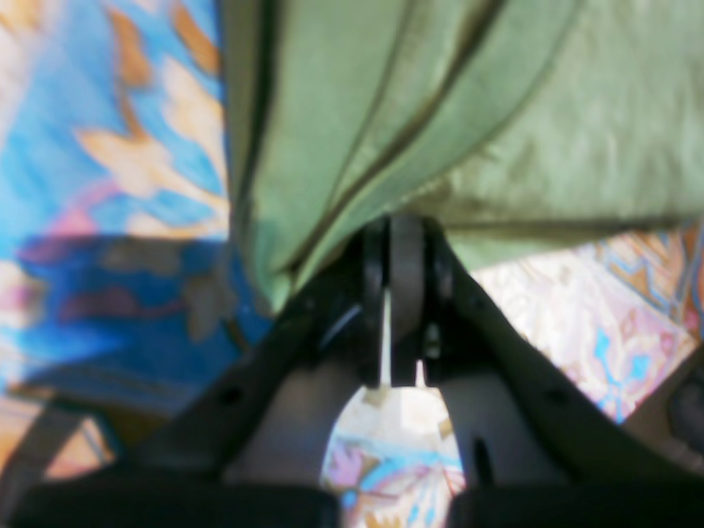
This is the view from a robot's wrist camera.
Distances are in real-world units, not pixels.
How far do you reckon pixel [182, 429] is from pixel [111, 444]?
About 5.1 cm.
Given 5.2 cm, is pixel [111, 444] nearer the camera than that? Write 1 for yes and 0 for no.
0
Which of pixel [134, 122] and pixel [182, 429] is the camera farther from?
Pixel [134, 122] sits farther back.
Check whether the distance from the camera to pixel [45, 39] is below 18 cm. Write 1 for yes and 0 for no.
1
Need depth of pixel [650, 342] from the camera.
The depth is 18.5 cm.
